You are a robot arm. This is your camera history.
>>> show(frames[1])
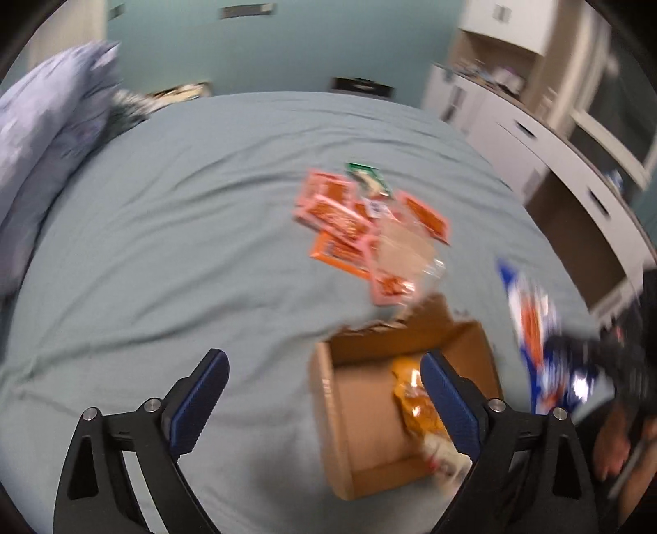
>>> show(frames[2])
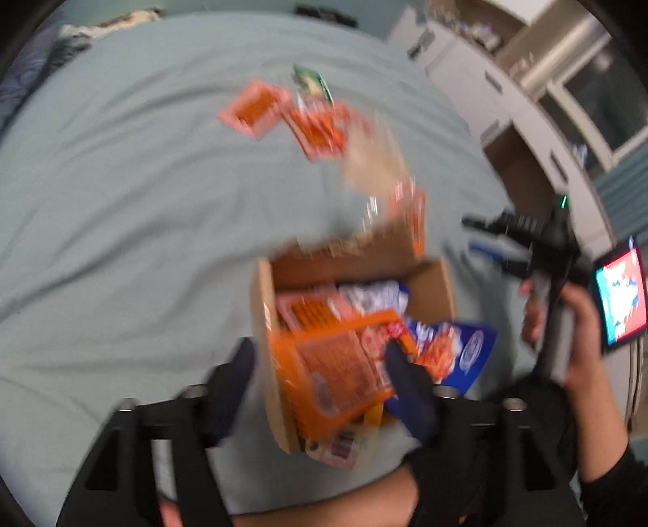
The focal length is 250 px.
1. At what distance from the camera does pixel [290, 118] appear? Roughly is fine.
roughly 30 cm
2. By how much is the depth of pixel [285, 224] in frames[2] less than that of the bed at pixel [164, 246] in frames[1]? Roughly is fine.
5 cm
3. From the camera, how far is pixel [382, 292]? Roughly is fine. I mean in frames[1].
roughly 29 cm
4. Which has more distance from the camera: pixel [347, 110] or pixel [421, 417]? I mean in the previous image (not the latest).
pixel [347, 110]
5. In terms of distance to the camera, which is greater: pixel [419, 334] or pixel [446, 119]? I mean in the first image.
pixel [446, 119]
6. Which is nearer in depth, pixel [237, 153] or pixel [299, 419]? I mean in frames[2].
pixel [299, 419]
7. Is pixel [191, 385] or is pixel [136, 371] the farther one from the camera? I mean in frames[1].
pixel [136, 371]
